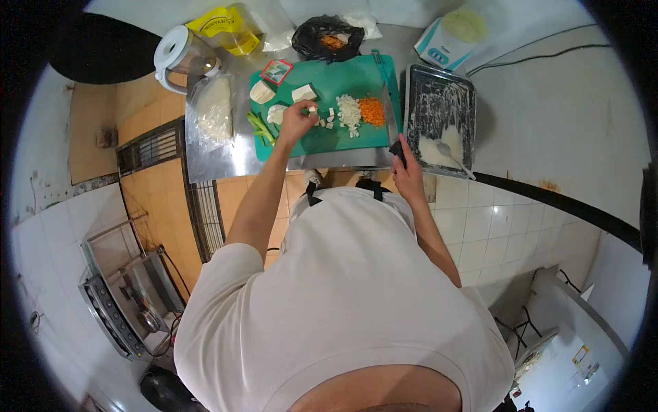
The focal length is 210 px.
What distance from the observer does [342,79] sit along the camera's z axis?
531 mm

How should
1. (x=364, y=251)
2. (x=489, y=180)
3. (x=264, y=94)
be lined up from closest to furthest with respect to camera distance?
(x=364, y=251) → (x=264, y=94) → (x=489, y=180)

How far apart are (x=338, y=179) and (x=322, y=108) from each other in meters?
0.941

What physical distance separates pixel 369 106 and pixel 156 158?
2.239 meters

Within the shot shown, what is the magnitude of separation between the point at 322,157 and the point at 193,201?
4.016ft

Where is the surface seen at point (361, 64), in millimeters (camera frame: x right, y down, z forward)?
(85, -452, 517)

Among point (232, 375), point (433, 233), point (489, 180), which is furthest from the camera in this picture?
point (489, 180)

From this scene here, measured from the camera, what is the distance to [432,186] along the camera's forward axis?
147.0cm

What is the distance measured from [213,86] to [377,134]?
1.887ft

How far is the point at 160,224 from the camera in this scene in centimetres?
169.4

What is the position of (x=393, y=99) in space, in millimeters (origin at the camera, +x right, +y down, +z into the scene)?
(181, -347, 548)

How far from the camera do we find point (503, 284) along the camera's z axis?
175.6 centimetres

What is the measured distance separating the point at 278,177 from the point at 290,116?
163 millimetres

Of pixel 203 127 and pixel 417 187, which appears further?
pixel 203 127

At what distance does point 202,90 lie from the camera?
0.526 metres

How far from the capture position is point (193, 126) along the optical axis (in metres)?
0.543

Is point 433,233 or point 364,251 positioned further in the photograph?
point 433,233

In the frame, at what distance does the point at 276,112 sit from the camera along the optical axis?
533 mm

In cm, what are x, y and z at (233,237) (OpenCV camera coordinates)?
(-18.6, 4.3, 35.9)

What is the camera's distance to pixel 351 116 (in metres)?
0.553

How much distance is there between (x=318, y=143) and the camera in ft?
1.956

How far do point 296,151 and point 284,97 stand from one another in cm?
17.8
